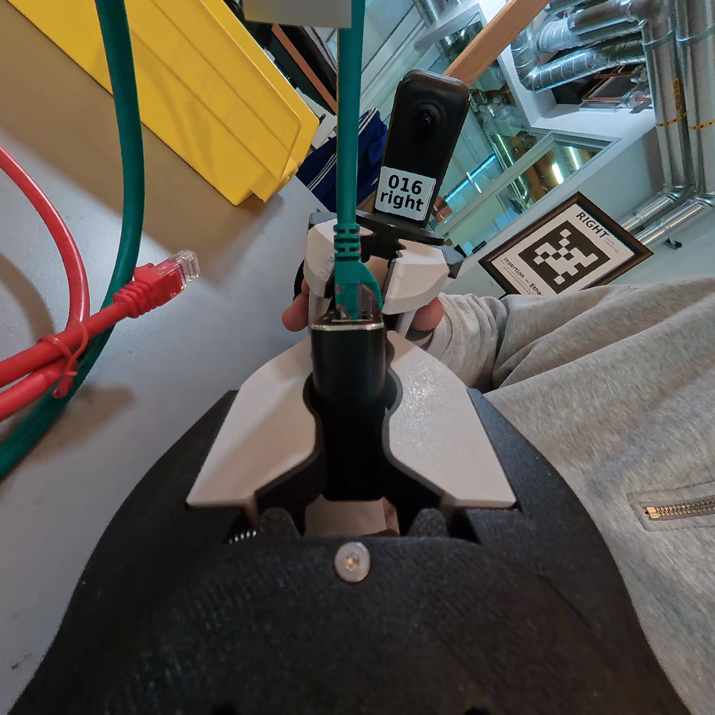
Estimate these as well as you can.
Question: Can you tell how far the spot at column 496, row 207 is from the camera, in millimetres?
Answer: Roughly 4149 mm from the viewpoint.

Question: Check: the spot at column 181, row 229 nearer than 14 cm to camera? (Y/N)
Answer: N

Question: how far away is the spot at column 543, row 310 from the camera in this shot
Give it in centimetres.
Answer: It's roughly 37.1 cm from the lens.

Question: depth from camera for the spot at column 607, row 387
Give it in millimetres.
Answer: Its depth is about 266 mm.

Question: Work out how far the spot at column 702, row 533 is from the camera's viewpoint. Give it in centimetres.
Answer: Somewhere near 18.4 cm.

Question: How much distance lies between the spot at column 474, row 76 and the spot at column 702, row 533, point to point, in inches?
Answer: Roughly 121.6 in.

